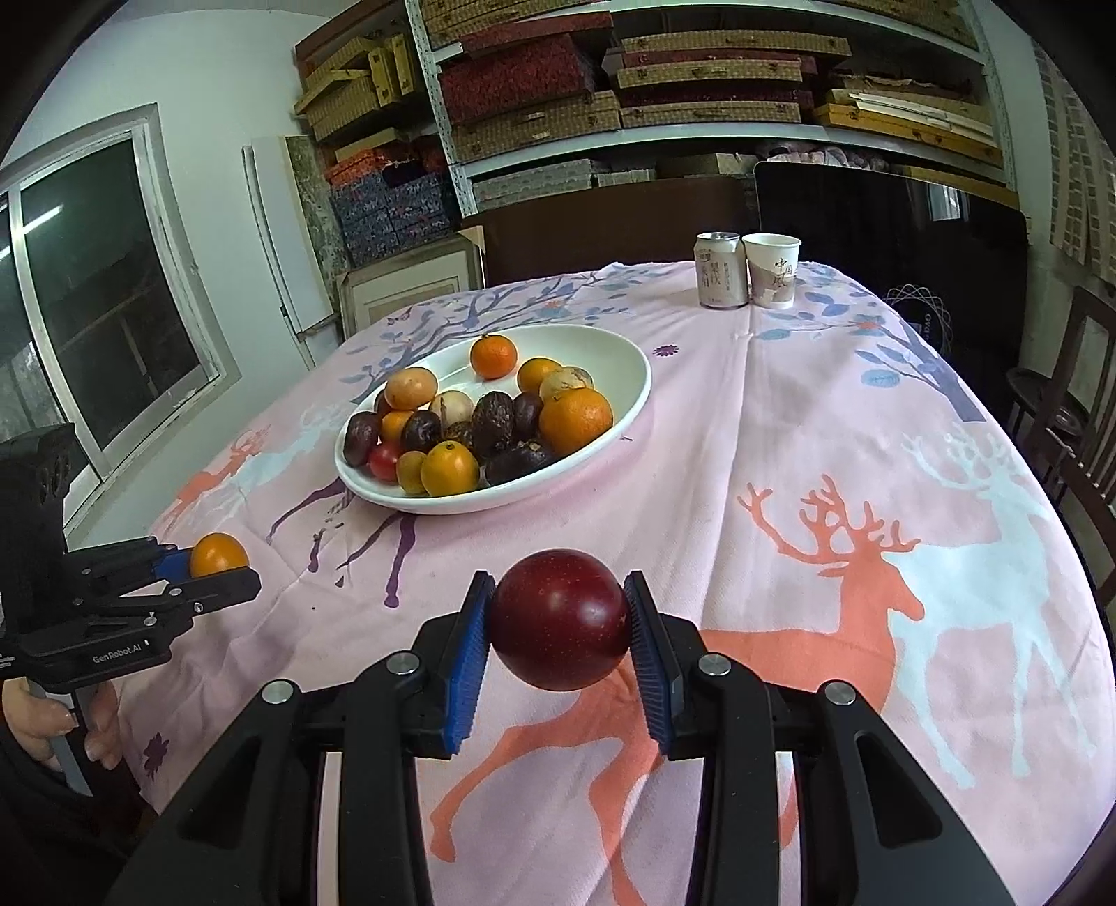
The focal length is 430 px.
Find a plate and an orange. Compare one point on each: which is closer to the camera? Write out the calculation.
Plate: at (618, 366), depth ≈ 34.2 cm
Orange: at (579, 417), depth ≈ 25.4 cm
Compare the depths: 25.4 < 34.2
Closer: orange
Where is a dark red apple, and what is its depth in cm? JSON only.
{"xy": [556, 621], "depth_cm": 9.7}
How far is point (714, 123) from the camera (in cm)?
85.1
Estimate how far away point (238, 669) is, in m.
0.191
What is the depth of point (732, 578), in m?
0.189
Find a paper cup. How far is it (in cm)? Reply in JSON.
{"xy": [773, 256], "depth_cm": 39.7}
